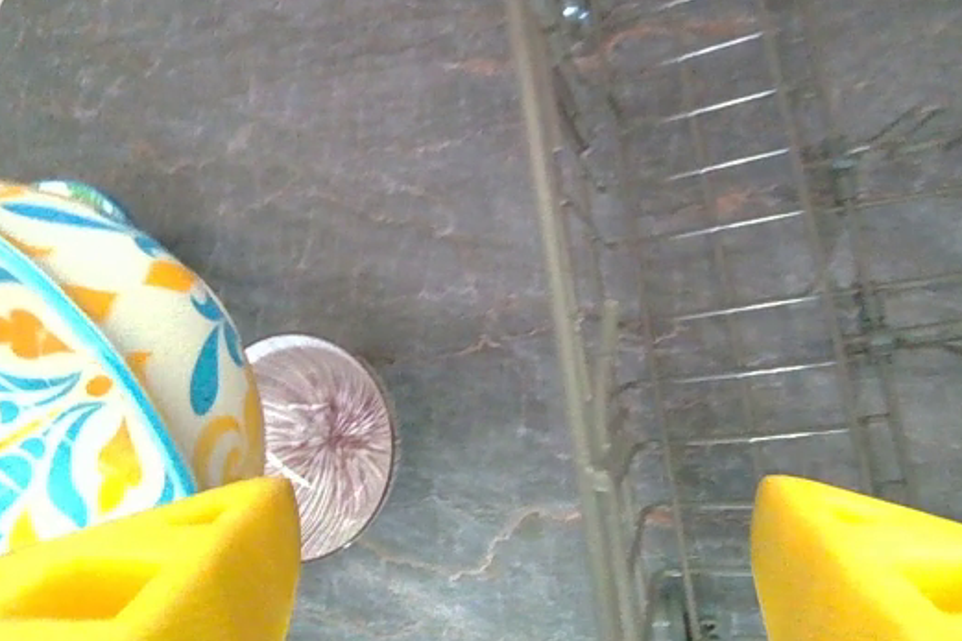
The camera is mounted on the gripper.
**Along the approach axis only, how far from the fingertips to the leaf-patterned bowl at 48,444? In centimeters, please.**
6.6 cm in the pointing direction.

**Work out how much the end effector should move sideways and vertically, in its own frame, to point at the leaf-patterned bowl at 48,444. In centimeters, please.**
The gripper should go 11.5 cm to the left and 4.8 cm down.

